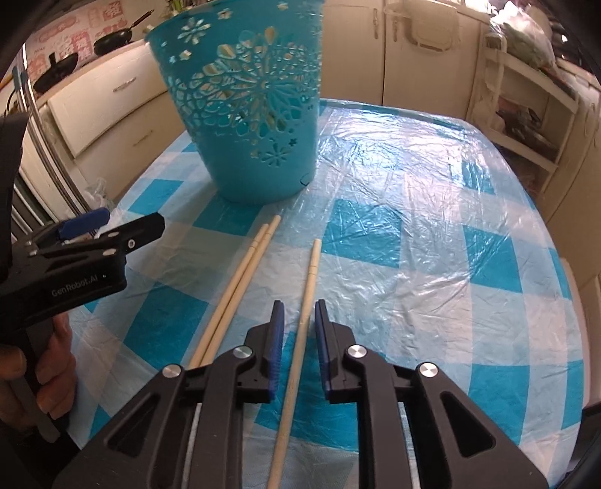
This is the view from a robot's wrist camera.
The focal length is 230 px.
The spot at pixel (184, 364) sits 0.113 meters from the camera.
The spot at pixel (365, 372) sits 0.066 meters from the camera.
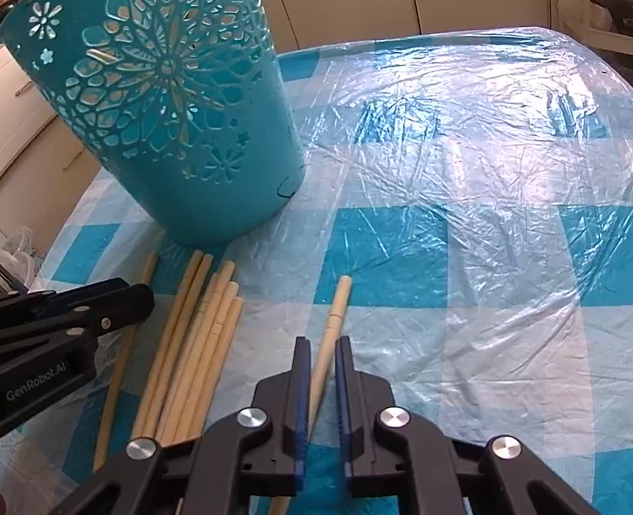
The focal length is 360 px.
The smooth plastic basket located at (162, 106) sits 0.121 meters from the camera.
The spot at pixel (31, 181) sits 0.855 meters from the camera.
